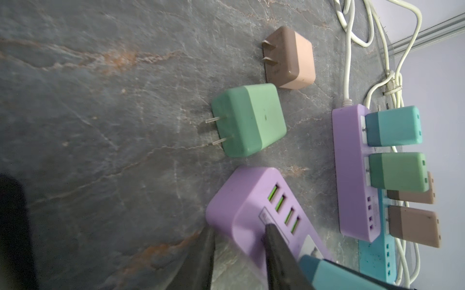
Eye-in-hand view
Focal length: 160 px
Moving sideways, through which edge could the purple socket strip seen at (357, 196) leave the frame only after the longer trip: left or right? Left.
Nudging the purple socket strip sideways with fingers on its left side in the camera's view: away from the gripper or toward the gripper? Away from the gripper.
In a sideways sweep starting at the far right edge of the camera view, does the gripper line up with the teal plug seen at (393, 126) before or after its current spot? Before.
